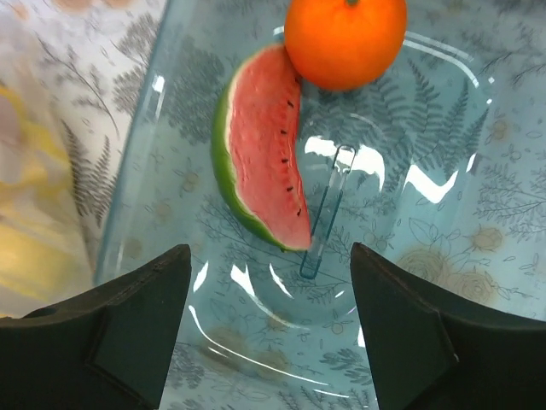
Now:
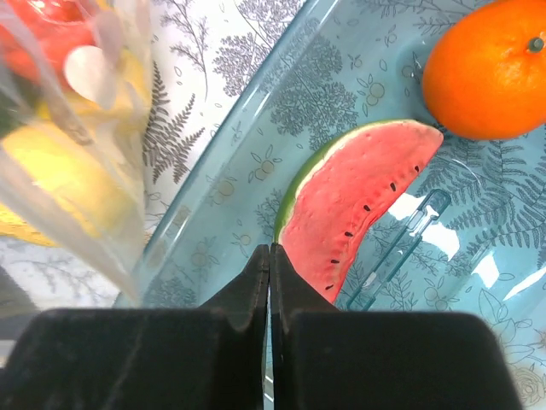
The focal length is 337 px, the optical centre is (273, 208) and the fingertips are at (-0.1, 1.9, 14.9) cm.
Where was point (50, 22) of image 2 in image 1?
out of view
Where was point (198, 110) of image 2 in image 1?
[115, 149]
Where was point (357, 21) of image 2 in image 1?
[224, 26]
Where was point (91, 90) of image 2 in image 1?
out of view
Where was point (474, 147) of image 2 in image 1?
[359, 99]
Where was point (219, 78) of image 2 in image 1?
[124, 114]
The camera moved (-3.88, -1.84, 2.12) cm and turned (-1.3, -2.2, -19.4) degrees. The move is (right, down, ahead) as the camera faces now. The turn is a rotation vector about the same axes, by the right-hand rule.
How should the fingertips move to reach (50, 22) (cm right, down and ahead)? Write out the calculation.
In image 1: out of view, so can't triangulate
Estimated depth ≈ 16.3 cm
Right of the camera ≈ -10.9 cm
Down from the camera ≈ -9.1 cm
Offset = (right, down, depth) - fingertips = (-10.9, -9.1, 16.3) - (-0.1, 1.9, 14.9) = (-10.8, -11.0, 1.4) cm
If I closed now, would that point be between the fingertips? no
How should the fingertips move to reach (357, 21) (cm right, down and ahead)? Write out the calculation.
In image 1: (224, 26)
Lens distortion: small
Without the rotation = (224, 26) rotated by (1.3, 2.2, 19.4) degrees = (301, 12)
Disparity in x = 301 - 357 = -56 px
Pixels from centre = 301 - 273 = 28 px
Depth = (focal length * move right - pixels from centre * move ahead) / disparity = (337 * (-3.88) - 28 * 2.12) / (-56) = (-1307.56 - 59.36) / (-56) = -1366.92 / (-56) = 24.4 cm
Right of the camera ≈ 6.2 cm
Down from the camera ≈ -13.7 cm
Offset = (right, down, depth) - fingertips = (6.2, -13.7, 24.4) - (-0.1, 1.9, 14.9) = (6.3, -15.6, 9.5) cm
If I closed now, would that point be between the fingertips? no
